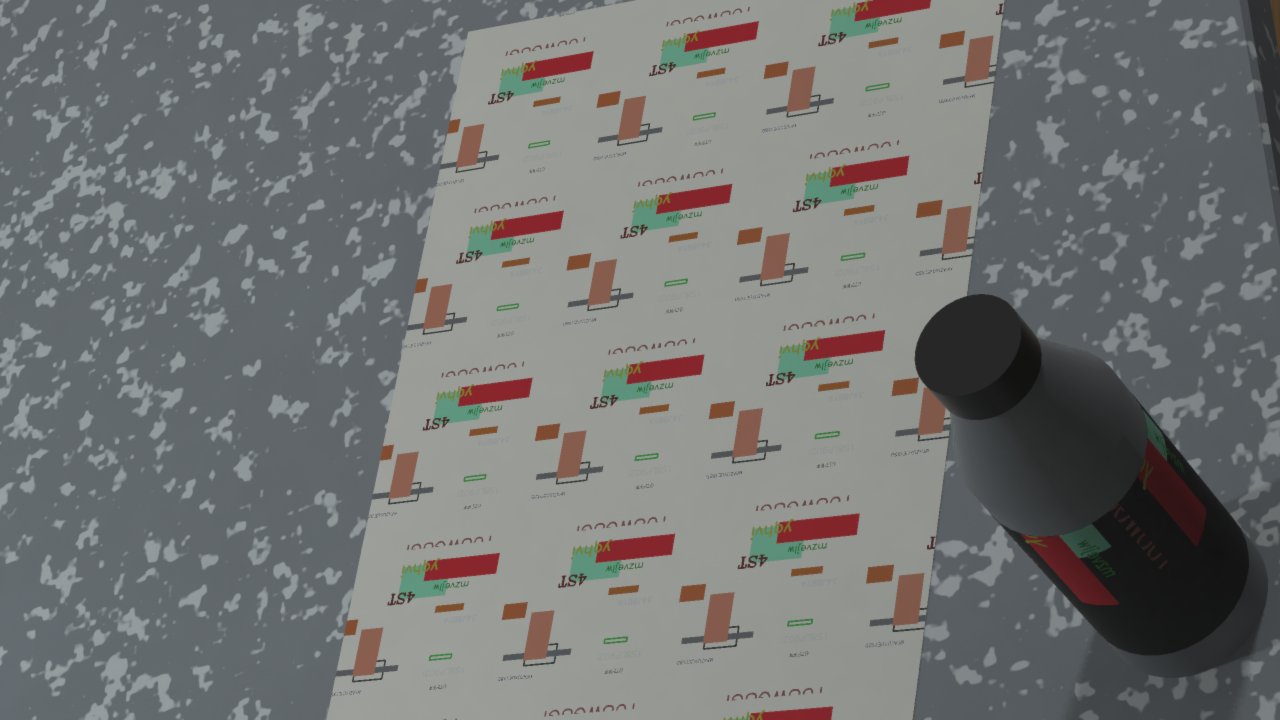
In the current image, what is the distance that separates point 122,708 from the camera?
4.240ft

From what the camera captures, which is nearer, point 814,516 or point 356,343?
point 814,516

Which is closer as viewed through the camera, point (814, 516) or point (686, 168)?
point (814, 516)

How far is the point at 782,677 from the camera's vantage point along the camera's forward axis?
1166 mm

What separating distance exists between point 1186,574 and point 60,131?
554mm

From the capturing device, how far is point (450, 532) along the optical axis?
4.132 ft

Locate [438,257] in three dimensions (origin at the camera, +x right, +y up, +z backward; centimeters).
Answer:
(-6.8, 3.5, -132.4)

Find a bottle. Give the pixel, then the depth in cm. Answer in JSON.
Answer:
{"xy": [1092, 490], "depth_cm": 102.0}

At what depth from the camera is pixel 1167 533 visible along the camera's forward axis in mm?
1048

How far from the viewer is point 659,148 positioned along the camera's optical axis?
1.298m

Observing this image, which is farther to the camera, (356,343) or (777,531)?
(356,343)

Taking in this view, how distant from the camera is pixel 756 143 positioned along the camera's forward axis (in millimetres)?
1278

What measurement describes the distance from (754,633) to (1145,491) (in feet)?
0.597

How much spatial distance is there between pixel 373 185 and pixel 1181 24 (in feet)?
0.985

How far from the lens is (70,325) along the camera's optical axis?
4.585 feet

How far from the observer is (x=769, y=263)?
1.249 meters

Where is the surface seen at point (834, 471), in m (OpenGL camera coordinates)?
(0.060, -0.034, -1.195)

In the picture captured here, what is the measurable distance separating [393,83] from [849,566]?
299 mm
